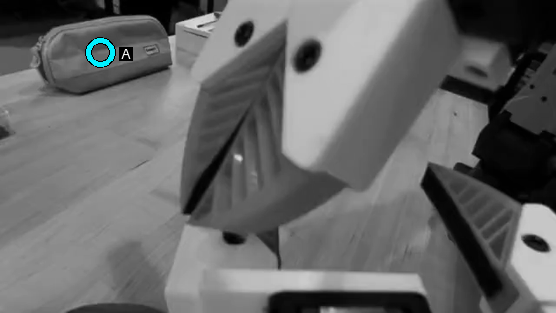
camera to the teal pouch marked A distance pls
51 centimeters

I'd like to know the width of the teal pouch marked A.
10 centimeters

